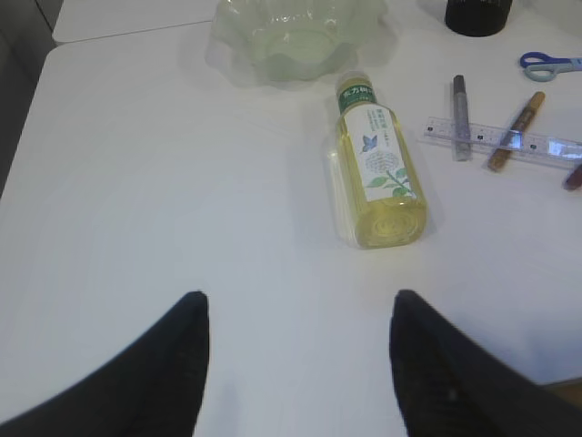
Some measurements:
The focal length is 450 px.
The camera sees point (531, 130) at a depth of 48.6 cm.
When point (511, 391) and point (42, 340) are compared by distance to the camera, the closer is point (511, 391).
The distance between the lens and point (147, 411) is 7.5 cm.
The distance from the camera to point (156, 340) is 9.1 cm.
The distance between the lens and point (523, 381) is 7.7 cm.
The distance from the camera to point (475, 382) is 7.6 cm.
Straight-line distance, point (531, 130) to point (511, 391): 48.1 cm.
